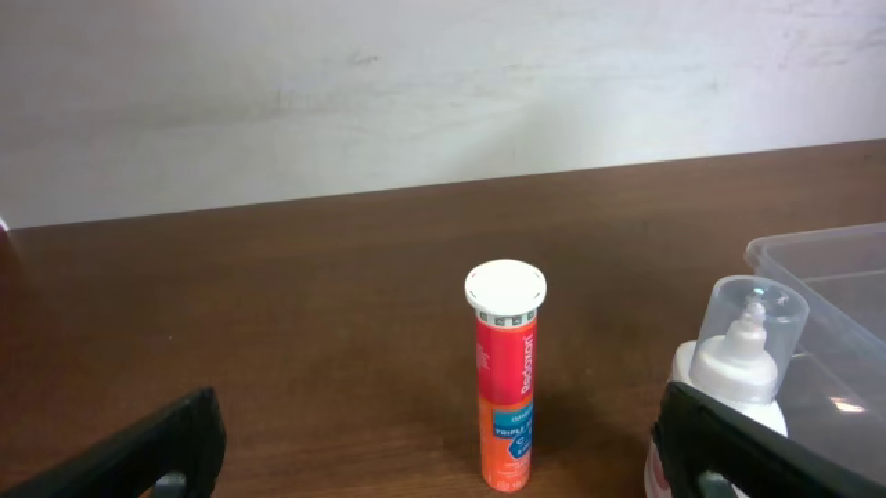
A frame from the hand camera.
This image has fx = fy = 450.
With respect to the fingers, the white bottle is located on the right.
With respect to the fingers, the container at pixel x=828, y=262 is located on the right.
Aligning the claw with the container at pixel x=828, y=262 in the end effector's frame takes 23.0 cm right and 5.1 cm down.
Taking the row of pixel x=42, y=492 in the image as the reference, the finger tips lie above it.
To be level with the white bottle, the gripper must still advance 7.6 cm.
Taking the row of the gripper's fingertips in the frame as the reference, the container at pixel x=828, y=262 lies above it.
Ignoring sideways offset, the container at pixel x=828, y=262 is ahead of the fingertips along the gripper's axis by 16.5 cm.
